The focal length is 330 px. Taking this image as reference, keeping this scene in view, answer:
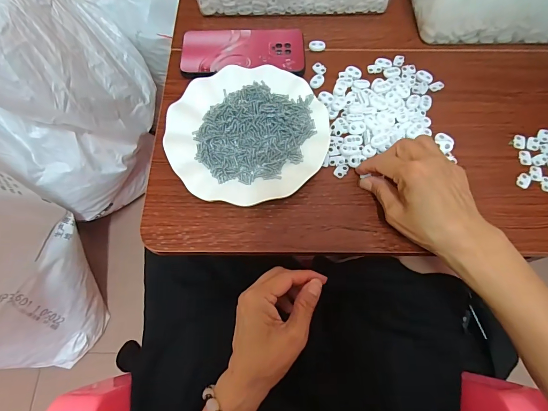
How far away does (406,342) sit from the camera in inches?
15.41

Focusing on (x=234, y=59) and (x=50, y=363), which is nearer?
(x=234, y=59)

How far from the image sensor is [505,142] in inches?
15.51

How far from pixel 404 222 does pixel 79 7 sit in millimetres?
695

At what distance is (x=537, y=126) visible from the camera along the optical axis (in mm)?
400

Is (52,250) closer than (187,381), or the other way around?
(187,381)

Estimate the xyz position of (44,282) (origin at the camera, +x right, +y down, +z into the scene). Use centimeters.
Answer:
(-44.3, 14.8, 62.9)

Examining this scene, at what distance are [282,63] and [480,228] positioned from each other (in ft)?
0.994

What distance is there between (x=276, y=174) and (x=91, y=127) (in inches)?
17.34

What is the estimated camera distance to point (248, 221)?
0.358m

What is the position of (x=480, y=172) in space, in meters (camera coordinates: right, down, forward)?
(0.240, -0.039, 0.378)

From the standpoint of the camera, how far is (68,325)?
689mm

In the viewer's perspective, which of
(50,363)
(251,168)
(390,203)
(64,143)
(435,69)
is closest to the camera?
(390,203)

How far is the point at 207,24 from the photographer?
0.479 meters

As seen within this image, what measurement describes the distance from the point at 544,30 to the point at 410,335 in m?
0.448

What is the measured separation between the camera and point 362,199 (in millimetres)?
369

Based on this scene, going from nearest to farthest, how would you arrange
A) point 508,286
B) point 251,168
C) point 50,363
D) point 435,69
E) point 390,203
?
1. point 508,286
2. point 390,203
3. point 251,168
4. point 435,69
5. point 50,363

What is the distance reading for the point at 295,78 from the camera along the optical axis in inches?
15.87

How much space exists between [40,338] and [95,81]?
1.706 ft

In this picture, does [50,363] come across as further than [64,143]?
Yes

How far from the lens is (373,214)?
1.184 feet

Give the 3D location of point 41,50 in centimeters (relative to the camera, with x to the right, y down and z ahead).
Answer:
(-36.3, -24.2, 50.9)

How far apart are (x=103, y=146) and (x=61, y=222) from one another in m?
0.181
